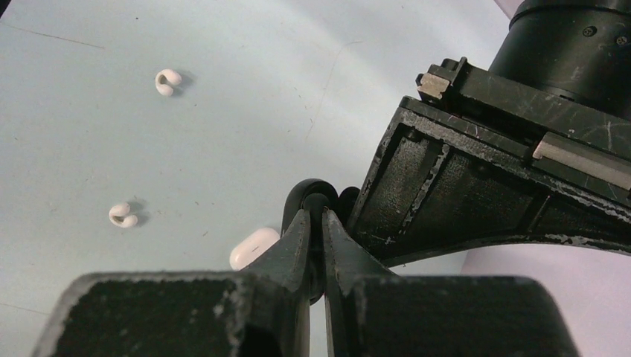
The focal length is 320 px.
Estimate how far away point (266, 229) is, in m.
0.394
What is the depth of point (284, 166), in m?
0.412
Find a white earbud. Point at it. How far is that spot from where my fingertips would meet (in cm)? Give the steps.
Where the fingertips would meet: at (317, 216), depth ≈ 14.9 cm
White earbud: at (167, 74), depth ≈ 33.1 cm
Forward = object depth - fingertip depth = 33.1 - 14.9 = 18.2 cm
Right of the fingertips ≈ -15.6 cm
Down from the fingertips ≈ -12.7 cm
Distance = √(forward² + right² + down²) = √(18.2² + (-15.6)² + (-12.7)²) = 27.1 cm
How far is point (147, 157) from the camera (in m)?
0.339
